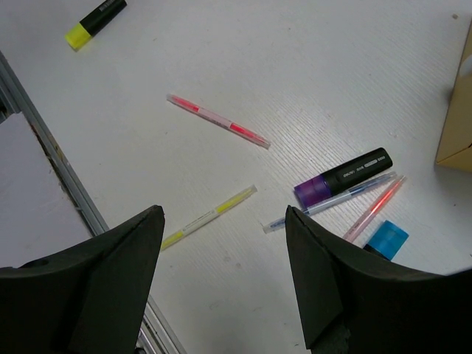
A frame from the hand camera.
Q: Suppose something hits the pink pen @ (225, 123) on the side next to the purple marker @ (358, 169). Does the pink pen @ (225, 123) move left or right in the image?
1) right
2) left
A: 2
Q: Would denying that the yellow pen @ (248, 192) is to the left of the thin blue pen @ (376, 182) be a mistake?
1) yes
2) no
A: 1
Q: Which way could the purple marker @ (358, 169) slide in the image and risk hitting the yellow pen @ (248, 192), right or left?
1) right
2) left
A: 2
Q: If you slide a card upward over the picture from the bottom, which of the yellow pen @ (248, 192) or the pink pen @ (225, 123) disappears sooner?
1) the yellow pen
2) the pink pen
A: 1
Q: Turn this photo upside down. Is the gripper then to the left or right of the thin blue pen @ (376, 182)?
1) left
2) right
A: 2
